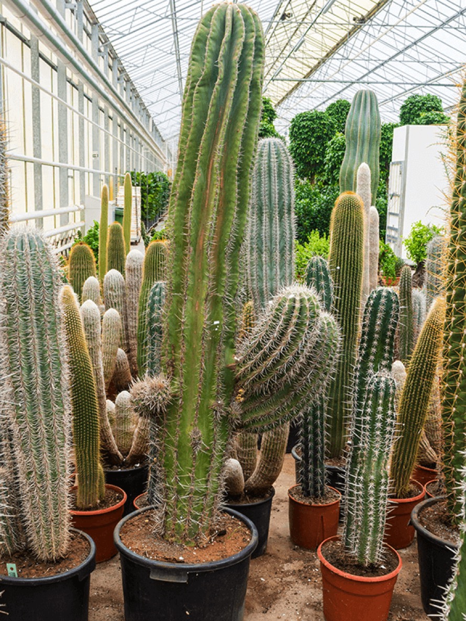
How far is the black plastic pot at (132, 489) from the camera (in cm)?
348.4
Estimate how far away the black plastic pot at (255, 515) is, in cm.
323.9
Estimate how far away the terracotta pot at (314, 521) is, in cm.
334.6
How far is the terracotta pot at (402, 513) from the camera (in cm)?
341.8
